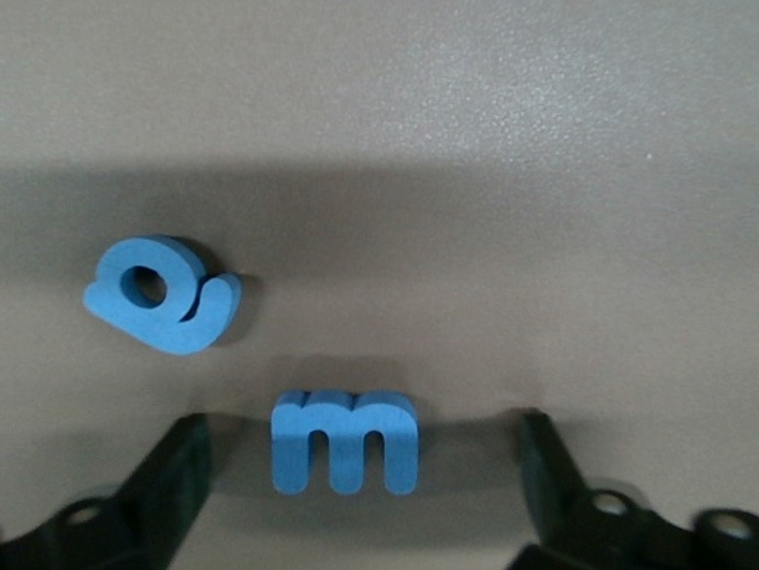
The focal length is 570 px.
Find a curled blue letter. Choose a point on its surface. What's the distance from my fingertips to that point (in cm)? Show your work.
Where the fingertips would meet: at (365, 426), depth ≈ 16.4 cm
Curled blue letter: at (195, 312), depth ≈ 13.6 cm
Ahead = object depth − fingertip depth = 13.6 − 16.4 = -2.8 cm
Right of the fingertips ≈ -3.9 cm
Down from the fingertips ≈ -3.8 cm
Straight-line distance = √(ahead² + right² + down²) = √((-2.8)² + (-3.9)² + (-3.8)²) = 6.1 cm
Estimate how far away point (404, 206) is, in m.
0.14
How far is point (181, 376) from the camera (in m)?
0.14
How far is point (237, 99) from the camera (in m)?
0.14
